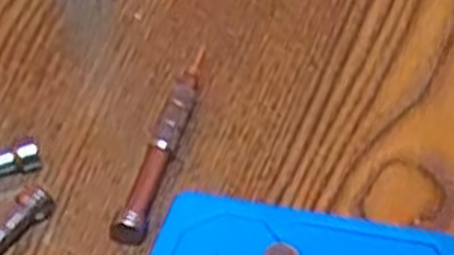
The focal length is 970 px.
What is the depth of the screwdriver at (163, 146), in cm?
35.7
